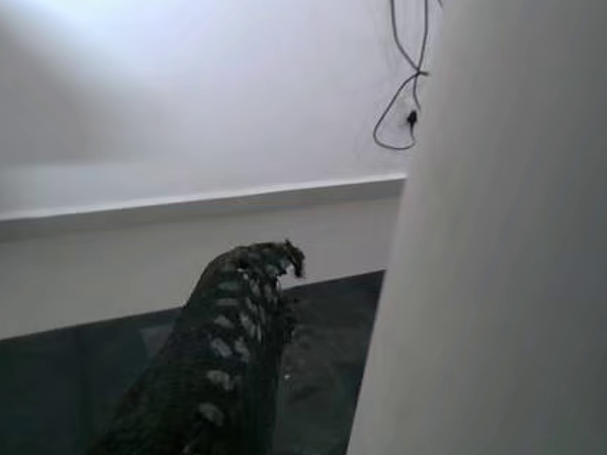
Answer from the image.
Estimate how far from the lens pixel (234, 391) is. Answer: 0.068 metres
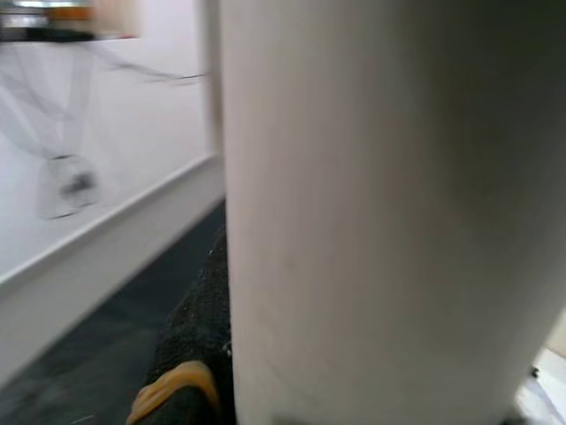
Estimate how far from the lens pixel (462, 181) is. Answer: 0.045 metres
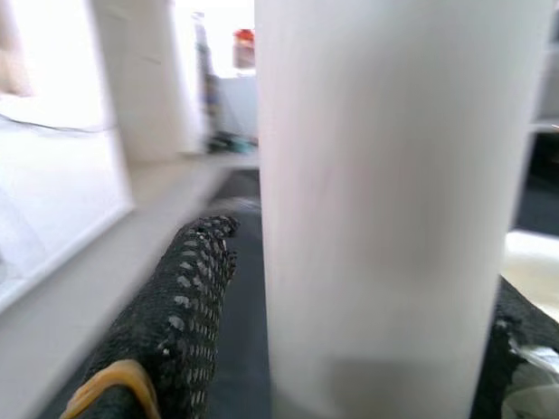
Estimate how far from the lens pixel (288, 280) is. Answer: 0.057 metres
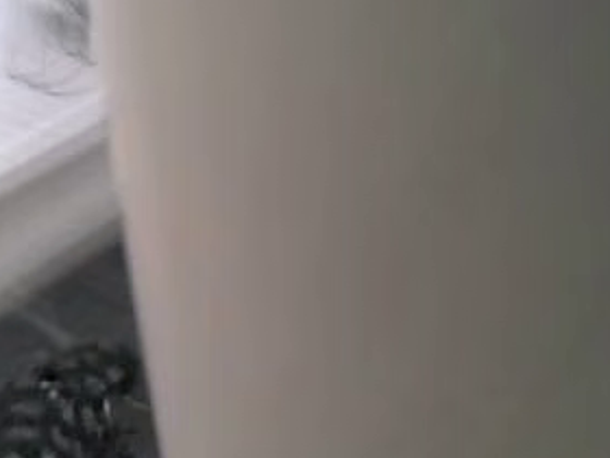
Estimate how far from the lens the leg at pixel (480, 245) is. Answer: 0.047 metres
